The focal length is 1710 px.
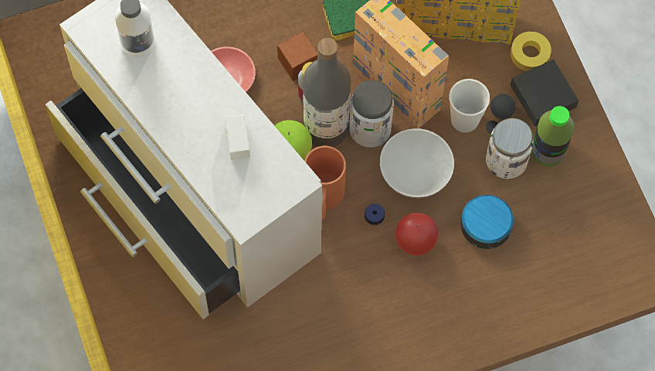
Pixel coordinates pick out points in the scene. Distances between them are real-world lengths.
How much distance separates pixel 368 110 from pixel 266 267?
0.312 metres

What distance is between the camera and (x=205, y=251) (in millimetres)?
2791

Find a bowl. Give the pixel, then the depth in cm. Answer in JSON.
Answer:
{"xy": [416, 163], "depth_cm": 286.9}

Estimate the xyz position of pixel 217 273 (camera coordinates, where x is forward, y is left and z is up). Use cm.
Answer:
(277.7, 17.8, -14.3)

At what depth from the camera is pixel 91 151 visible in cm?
272.9

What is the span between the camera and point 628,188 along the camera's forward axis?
2.860 metres

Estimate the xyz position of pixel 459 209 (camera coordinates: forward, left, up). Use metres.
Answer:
(2.843, -0.219, -0.039)

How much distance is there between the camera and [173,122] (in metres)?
2.578

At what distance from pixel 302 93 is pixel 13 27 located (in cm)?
52.3

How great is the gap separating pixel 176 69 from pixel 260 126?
0.525ft

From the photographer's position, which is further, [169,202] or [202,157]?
[169,202]

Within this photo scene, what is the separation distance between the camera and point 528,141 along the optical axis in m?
2.777

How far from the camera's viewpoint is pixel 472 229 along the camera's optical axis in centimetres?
279.2

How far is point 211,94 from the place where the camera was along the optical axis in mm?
2596

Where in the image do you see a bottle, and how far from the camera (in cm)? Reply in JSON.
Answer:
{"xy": [552, 137], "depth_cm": 277.4}

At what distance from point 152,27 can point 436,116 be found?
54.3cm

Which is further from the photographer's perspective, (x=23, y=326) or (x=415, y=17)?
(x=23, y=326)

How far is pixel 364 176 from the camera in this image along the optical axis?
286.4cm

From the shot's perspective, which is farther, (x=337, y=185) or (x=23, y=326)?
(x=23, y=326)
